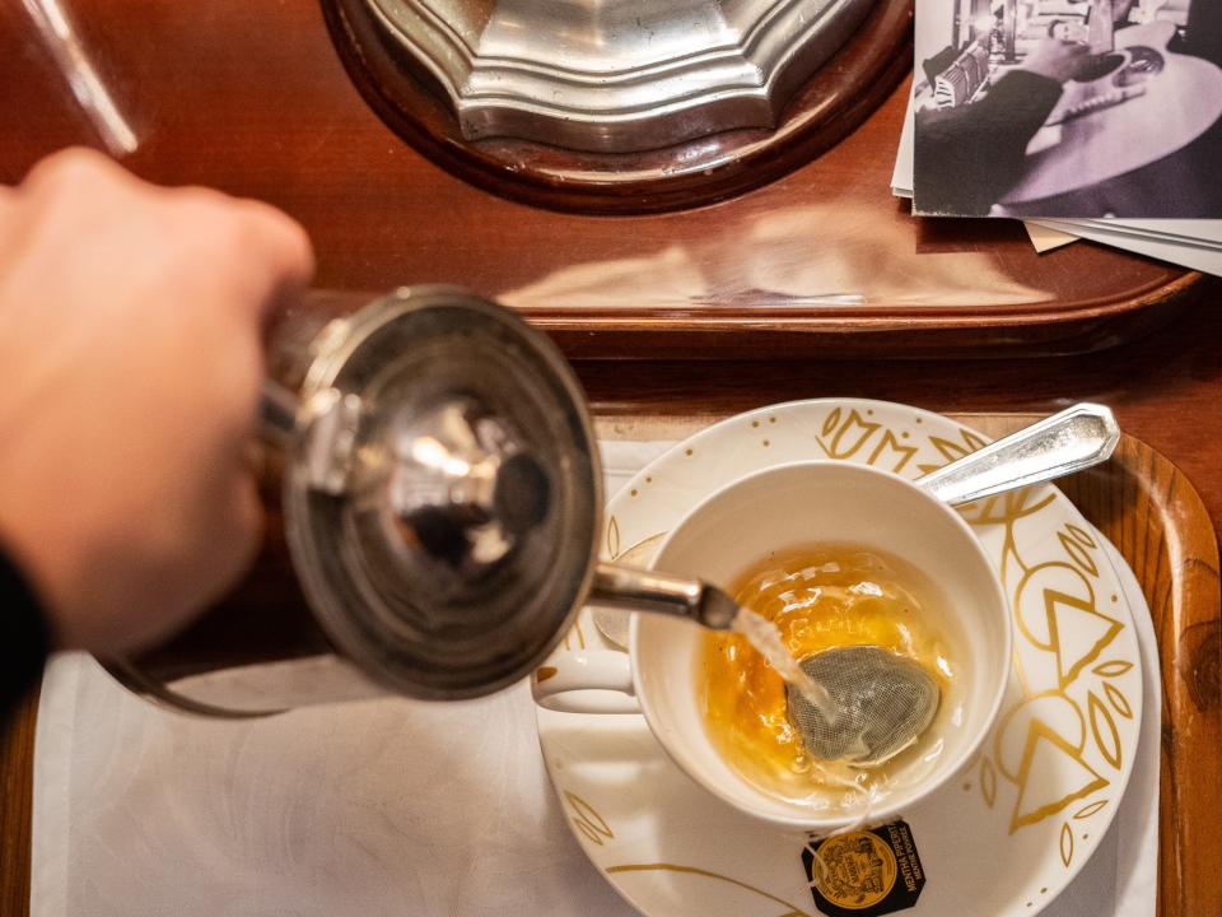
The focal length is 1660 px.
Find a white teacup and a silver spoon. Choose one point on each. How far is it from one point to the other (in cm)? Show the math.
White teacup: at (746, 545), depth ≈ 44.7 cm
Silver spoon: at (960, 485), depth ≈ 44.6 cm
Difference in the image plane ≈ 5.9 cm
Depth difference = 44.7 - 44.6 = 0.1 cm
Distance = √(difference in the image plane² + depth difference²) = √(5.9² + 0.1²) = 5.9 cm
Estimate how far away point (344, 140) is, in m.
0.496
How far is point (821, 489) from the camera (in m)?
0.431
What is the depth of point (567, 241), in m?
0.484
